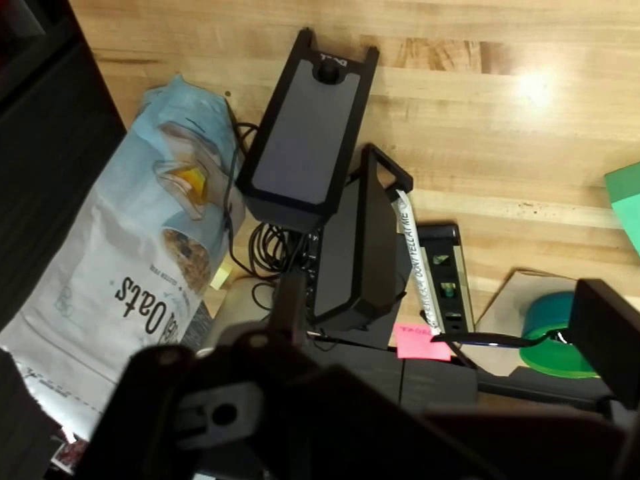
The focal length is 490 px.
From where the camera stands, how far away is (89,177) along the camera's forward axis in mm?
912

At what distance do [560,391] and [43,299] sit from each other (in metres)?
3.024

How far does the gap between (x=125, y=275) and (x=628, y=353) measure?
1.083 feet

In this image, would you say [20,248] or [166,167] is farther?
[20,248]

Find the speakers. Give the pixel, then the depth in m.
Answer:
(307, 134), 0.318 m

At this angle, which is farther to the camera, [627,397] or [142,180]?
[142,180]

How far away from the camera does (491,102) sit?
0.395m

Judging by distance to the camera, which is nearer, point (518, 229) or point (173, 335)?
point (173, 335)

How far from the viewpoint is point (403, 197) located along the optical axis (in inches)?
18.95

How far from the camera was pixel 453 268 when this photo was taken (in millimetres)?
541

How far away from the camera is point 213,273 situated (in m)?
0.463

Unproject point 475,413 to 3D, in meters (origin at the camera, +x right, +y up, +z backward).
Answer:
(0.030, -0.034, -0.094)

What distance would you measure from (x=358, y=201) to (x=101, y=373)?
0.236 m

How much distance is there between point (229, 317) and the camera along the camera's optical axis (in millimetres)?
650

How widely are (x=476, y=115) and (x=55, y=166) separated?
70.0cm

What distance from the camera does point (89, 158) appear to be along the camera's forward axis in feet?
2.971

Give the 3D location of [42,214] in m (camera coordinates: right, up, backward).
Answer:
(-0.438, 0.041, -0.804)

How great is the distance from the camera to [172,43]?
0.429 meters
